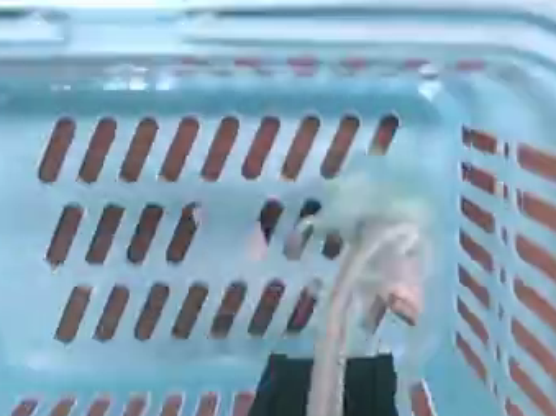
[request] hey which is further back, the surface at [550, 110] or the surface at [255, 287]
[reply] The surface at [255, 287]
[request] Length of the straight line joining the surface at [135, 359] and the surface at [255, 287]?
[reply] ~8.1 cm
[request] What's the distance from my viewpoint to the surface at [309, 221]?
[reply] ~36.1 cm
